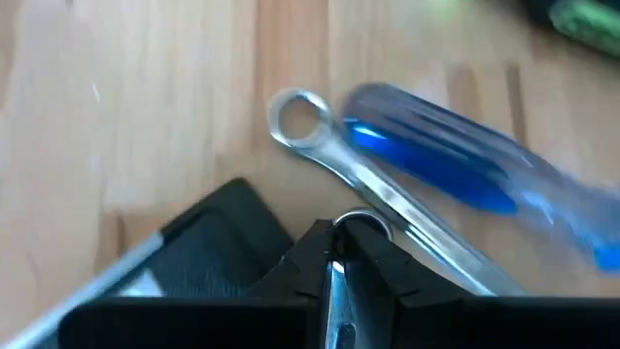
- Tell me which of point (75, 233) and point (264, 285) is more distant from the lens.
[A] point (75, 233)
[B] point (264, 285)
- A
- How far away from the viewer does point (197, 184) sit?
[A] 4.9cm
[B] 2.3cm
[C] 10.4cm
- C
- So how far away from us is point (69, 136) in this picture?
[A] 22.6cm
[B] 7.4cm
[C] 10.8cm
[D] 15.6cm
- C
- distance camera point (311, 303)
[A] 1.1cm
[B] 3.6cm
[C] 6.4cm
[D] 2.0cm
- B
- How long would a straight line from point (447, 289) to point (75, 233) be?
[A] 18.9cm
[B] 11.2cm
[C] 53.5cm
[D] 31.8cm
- B
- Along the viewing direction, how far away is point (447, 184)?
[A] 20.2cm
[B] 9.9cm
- B
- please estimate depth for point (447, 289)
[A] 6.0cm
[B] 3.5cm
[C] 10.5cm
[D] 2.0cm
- A
